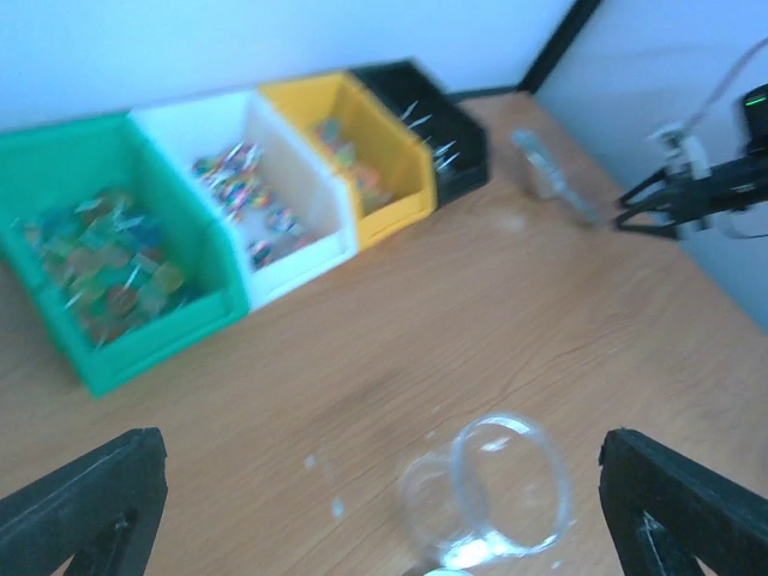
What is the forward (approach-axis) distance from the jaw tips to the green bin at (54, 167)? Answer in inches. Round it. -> Close to 11 in.
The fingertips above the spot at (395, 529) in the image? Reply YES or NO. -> YES.
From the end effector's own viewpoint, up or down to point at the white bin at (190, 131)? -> Go up to aim at the white bin at (190, 131).
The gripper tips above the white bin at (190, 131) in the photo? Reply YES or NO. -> NO.
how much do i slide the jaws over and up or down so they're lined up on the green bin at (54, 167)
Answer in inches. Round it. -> Just 10 in left and 0 in up.
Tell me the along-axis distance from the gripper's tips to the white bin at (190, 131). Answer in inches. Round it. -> Around 14 in forward.
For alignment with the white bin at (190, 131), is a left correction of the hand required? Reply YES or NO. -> YES.
